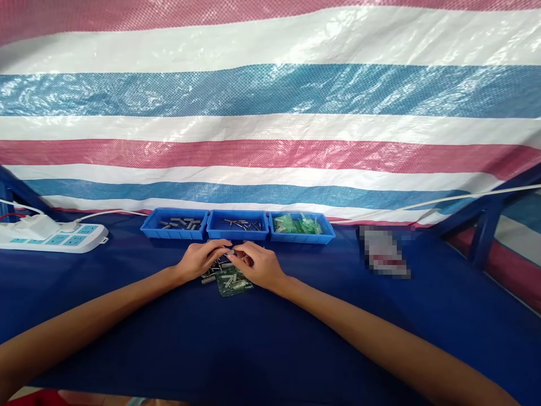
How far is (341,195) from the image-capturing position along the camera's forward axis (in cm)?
46.3

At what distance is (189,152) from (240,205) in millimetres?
209

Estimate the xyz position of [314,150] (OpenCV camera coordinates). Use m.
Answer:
(0.083, -0.136, 0.368)

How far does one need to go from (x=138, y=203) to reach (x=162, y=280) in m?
0.293

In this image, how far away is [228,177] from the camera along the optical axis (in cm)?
38.7

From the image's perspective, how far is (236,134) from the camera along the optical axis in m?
0.311

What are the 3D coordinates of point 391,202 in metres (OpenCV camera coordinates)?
(0.284, -0.002, 0.491)

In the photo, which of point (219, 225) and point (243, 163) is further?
point (219, 225)

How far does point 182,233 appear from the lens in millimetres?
392

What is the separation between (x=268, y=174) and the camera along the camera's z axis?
393mm

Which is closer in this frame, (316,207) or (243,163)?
(243,163)

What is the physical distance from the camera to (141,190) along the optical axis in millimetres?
384

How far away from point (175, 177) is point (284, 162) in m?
0.250

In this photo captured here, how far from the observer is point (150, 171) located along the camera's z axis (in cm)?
34.0

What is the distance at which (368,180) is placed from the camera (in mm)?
431

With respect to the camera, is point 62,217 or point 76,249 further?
point 62,217

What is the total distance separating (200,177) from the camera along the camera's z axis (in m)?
0.386

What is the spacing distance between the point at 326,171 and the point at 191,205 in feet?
1.115

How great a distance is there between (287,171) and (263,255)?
0.233 m

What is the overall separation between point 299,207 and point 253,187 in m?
0.148

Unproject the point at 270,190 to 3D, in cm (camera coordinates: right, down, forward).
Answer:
(-0.2, -4.0, 43.2)
